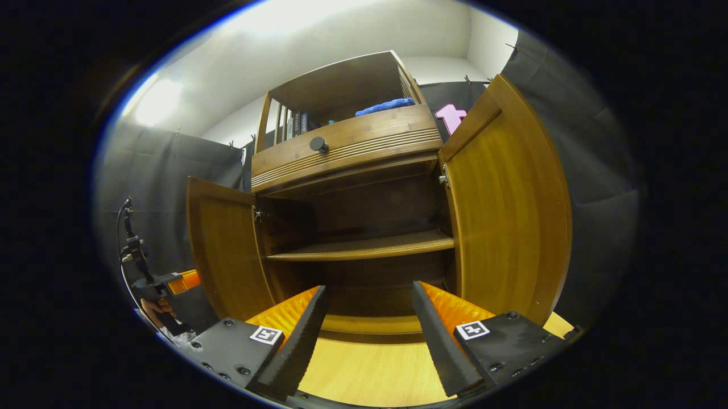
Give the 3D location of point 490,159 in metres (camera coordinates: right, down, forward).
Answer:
(0.157, -0.070, 0.180)

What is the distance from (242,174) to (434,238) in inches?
58.78

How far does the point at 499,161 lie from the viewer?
16.1 cm

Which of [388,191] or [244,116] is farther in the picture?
[244,116]

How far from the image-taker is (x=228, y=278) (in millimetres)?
351

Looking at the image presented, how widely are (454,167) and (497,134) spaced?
16.7 cm

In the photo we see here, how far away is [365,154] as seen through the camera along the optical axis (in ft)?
1.344

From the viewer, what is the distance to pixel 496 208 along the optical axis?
0.621 feet

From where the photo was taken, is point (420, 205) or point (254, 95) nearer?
point (420, 205)

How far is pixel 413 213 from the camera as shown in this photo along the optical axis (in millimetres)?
741

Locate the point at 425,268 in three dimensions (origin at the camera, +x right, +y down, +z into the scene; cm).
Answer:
(26.5, 29.7, 72.4)

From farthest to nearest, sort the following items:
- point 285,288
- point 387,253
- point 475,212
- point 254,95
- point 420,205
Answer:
1. point 254,95
2. point 420,205
3. point 285,288
4. point 387,253
5. point 475,212

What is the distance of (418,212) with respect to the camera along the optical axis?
0.735m

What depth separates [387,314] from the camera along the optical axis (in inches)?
22.66

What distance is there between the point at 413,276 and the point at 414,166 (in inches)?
21.80

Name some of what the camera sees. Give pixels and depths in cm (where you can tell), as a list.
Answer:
- cabinet [347,148]: 42.3 cm
- shelf [369,245]
- blue cloth [387,105]: 42.4 cm

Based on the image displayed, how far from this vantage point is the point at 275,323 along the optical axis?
0.268 feet

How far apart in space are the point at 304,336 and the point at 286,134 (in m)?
0.878
